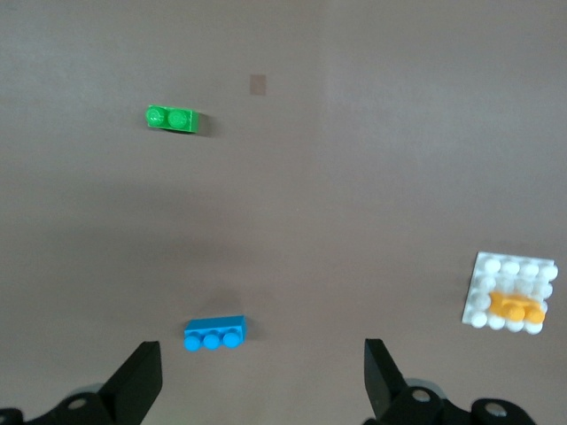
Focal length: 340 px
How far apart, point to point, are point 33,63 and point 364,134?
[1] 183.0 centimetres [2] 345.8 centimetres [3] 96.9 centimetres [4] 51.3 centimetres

[4]

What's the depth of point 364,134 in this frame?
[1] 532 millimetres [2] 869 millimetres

[1]

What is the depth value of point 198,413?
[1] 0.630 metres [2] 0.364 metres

[1]

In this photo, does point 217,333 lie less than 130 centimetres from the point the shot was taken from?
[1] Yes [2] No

[1]

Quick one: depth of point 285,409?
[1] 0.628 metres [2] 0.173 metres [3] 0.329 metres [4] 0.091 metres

[1]

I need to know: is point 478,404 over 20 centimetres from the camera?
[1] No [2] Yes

[1]

